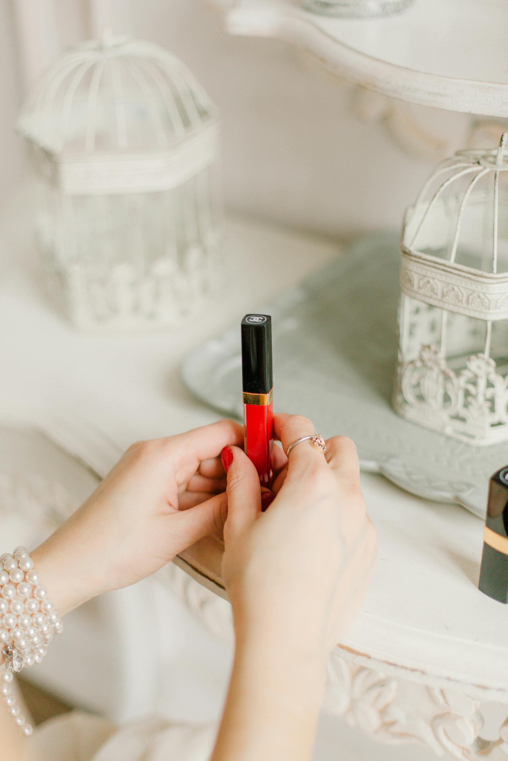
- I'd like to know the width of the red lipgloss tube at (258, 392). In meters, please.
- roughly 0.016 meters
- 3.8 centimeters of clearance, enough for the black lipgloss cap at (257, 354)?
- yes
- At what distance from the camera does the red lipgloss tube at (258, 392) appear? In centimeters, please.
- roughly 58.6 centimeters
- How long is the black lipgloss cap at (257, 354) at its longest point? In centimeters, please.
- roughly 4.2 centimeters
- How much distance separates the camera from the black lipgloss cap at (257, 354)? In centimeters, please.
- roughly 56.5 centimeters
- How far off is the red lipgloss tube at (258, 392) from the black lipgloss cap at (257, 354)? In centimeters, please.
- roughly 3.0 centimeters
